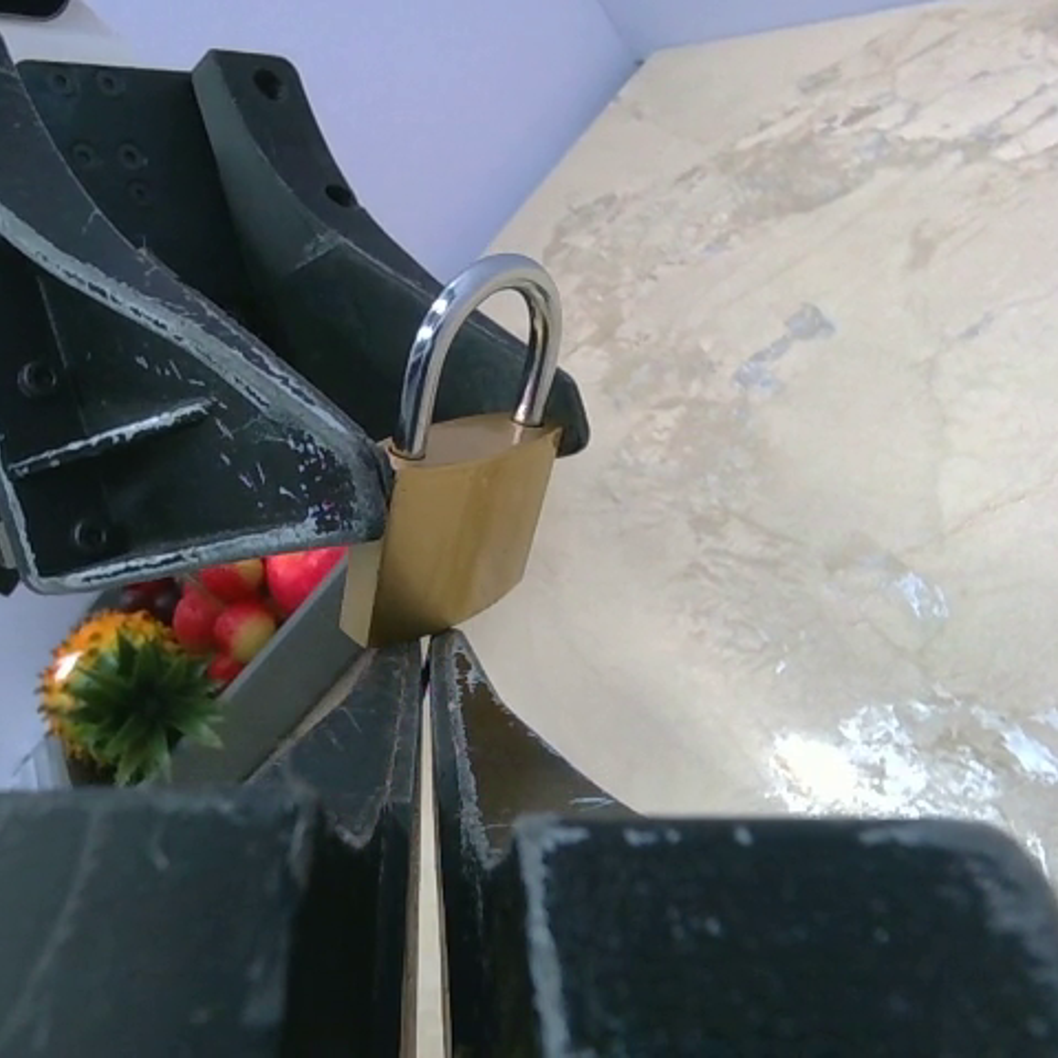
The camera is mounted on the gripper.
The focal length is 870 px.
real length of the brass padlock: 56 millimeters
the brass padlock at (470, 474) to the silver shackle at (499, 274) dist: 27 millimeters
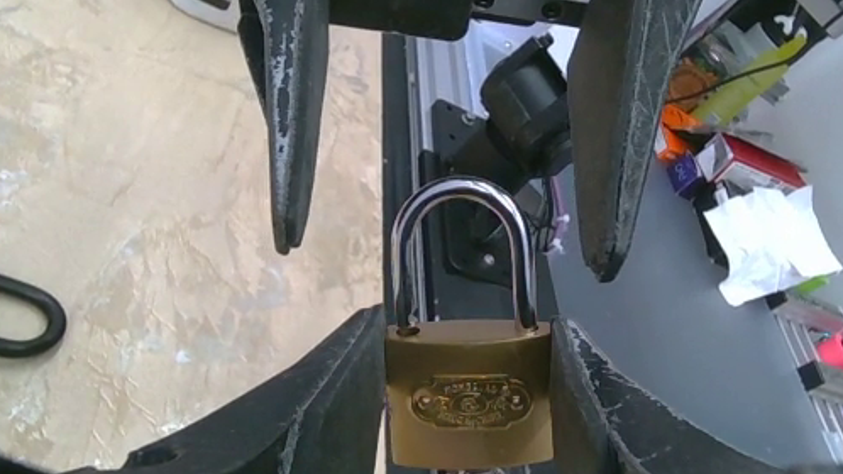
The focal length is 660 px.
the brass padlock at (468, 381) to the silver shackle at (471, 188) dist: 42 millimeters
